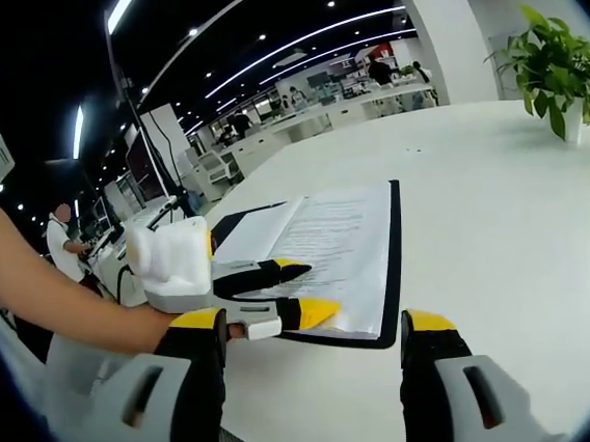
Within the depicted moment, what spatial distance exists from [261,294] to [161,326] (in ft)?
0.456

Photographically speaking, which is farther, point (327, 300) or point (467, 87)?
point (467, 87)

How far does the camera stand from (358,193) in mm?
393

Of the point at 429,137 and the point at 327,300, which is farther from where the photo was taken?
the point at 429,137

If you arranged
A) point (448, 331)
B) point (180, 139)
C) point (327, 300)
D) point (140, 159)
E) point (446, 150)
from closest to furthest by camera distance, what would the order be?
point (448, 331), point (327, 300), point (446, 150), point (140, 159), point (180, 139)

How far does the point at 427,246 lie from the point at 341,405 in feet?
0.657

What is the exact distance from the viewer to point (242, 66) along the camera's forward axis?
4371 mm

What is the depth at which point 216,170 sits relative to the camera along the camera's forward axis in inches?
127.59

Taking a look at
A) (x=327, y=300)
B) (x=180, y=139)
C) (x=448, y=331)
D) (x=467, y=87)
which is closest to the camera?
(x=448, y=331)

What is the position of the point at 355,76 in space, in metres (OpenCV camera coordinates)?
(1.346, -3.338, 4.100)

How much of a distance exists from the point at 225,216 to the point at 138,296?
1.179ft

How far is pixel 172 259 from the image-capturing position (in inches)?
5.93

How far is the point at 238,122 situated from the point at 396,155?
481.7 cm

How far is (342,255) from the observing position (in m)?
0.274

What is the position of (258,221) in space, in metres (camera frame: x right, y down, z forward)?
(-0.084, 0.001, 0.495)

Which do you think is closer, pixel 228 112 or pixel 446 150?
pixel 446 150

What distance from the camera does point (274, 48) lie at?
3998mm

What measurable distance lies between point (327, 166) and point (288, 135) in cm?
254.1

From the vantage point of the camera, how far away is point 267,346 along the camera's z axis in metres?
0.215

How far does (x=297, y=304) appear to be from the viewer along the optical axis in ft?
0.632

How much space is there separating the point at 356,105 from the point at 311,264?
2.298 meters

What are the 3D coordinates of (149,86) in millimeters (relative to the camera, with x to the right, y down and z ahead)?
(-2679, -2383, 2727)

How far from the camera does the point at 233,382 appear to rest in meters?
0.186
